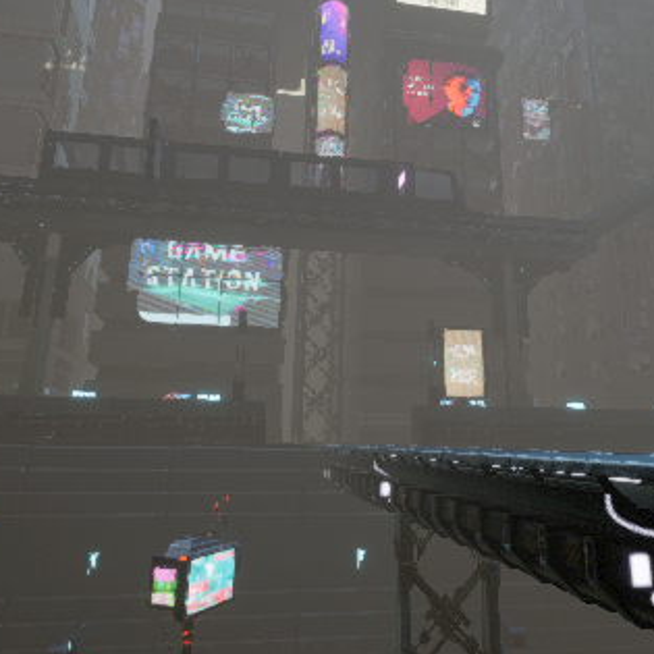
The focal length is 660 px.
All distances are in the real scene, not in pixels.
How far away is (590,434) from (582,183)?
79.5 feet

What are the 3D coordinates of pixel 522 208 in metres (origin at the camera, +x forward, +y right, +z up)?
(62.81, 19.14, 11.72)

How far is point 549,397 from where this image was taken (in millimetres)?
57144

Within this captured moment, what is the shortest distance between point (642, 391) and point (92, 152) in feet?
195

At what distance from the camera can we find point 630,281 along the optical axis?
156ft

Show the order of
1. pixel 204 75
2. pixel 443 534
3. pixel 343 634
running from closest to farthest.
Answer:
1. pixel 443 534
2. pixel 343 634
3. pixel 204 75

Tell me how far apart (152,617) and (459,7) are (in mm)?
45961

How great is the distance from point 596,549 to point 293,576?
25439 mm

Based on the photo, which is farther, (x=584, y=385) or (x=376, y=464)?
(x=584, y=385)

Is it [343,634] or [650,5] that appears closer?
[343,634]

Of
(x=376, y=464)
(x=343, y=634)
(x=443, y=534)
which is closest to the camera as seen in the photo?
(x=443, y=534)

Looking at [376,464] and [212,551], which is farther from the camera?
[376,464]

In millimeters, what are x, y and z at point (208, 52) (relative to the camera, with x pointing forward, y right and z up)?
(47965, -8852, 20678)

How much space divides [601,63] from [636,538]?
51.5 meters

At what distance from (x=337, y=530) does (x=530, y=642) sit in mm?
10398

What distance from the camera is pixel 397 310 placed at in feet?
149

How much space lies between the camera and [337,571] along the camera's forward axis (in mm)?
32372

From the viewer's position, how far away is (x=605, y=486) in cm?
814

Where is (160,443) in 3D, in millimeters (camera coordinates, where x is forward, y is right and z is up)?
(32327, -7547, -5085)

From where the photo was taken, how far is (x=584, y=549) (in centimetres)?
871

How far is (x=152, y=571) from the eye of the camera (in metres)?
19.1

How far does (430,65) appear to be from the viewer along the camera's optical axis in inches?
1851

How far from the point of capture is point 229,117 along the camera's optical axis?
44.3m
